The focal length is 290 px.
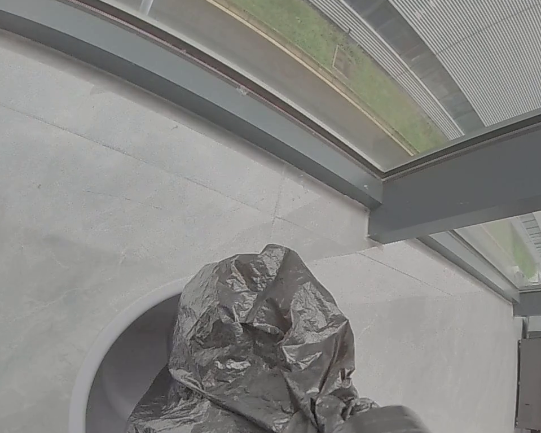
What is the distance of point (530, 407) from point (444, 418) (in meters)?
1.167

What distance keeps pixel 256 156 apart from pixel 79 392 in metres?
0.476

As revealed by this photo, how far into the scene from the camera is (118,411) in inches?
12.49

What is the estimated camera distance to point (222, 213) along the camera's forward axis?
49.7cm

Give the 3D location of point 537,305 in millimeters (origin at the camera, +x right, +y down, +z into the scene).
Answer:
(1546, 472, 1219)

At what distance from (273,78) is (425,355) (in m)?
0.820

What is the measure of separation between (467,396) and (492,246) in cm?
61.1

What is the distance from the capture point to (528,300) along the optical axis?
1273 mm

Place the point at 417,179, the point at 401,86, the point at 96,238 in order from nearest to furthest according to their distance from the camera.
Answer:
the point at 96,238
the point at 401,86
the point at 417,179

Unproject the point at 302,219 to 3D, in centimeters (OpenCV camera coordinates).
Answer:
(6.3, 0.5, 58.6)

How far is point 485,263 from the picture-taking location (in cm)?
102.0

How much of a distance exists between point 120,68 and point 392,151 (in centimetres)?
55.8

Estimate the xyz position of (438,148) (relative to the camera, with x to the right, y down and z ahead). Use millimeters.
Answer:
(360, -159, 578)

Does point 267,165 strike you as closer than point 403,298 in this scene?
Yes

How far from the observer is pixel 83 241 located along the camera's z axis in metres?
0.373

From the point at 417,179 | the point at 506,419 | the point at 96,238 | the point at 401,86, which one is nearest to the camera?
the point at 96,238

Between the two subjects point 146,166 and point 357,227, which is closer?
point 146,166

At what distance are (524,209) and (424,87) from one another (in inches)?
11.41

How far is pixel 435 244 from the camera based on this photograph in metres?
0.819

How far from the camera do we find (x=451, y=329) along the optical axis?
0.833 m

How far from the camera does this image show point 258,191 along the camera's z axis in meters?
0.547

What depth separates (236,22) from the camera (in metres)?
0.437

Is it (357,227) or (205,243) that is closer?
(205,243)
